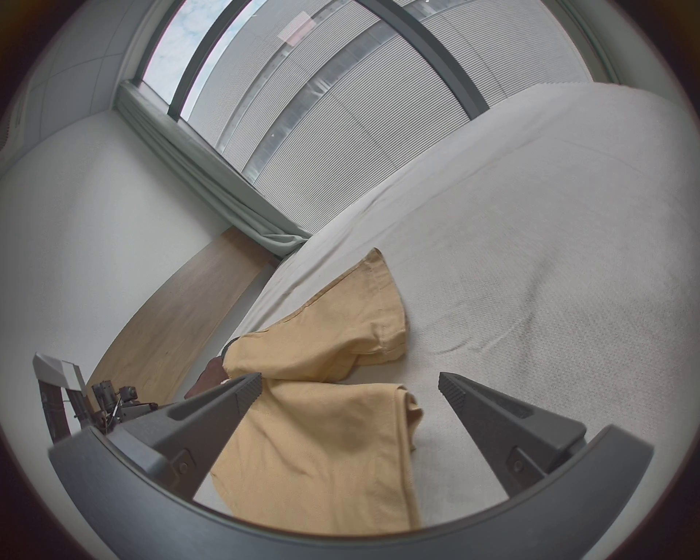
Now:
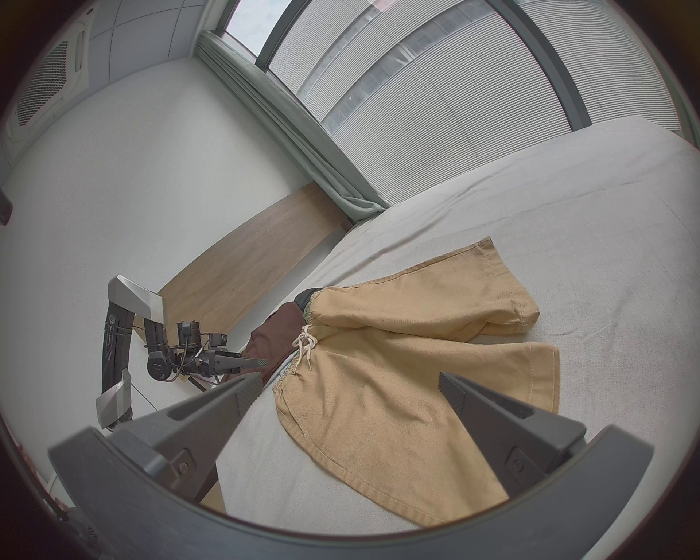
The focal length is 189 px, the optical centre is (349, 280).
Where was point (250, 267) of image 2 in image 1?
[179, 326]
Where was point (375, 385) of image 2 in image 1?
[270, 439]
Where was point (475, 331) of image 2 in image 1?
[348, 365]
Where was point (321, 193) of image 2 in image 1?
[243, 235]
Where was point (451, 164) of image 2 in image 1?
[360, 182]
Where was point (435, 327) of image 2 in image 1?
[300, 370]
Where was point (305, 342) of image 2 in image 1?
hidden
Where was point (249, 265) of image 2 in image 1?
[178, 324]
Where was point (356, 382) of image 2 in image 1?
[259, 437]
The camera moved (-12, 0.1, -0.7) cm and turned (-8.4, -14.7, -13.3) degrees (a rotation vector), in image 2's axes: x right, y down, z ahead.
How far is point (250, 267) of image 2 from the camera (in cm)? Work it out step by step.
In image 1: (179, 326)
Lens distortion: too large to triangulate
Depth ≈ 96.4 cm
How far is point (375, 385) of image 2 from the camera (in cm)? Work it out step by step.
In image 1: (270, 439)
Lens distortion: too large to triangulate
Depth ≈ 23.5 cm
